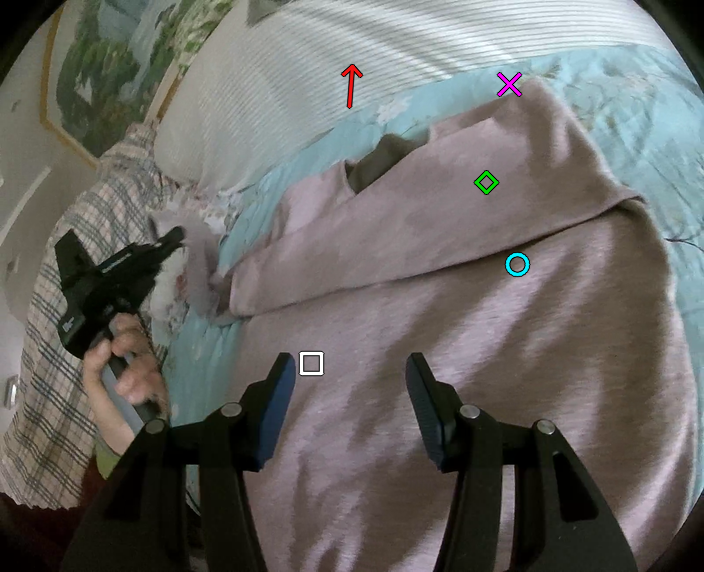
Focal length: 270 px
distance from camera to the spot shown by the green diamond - 22.2 centimetres
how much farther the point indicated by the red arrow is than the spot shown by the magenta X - 10.5 centimetres
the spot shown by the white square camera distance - 24.6 centimetres
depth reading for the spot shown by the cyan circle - 16.9 centimetres
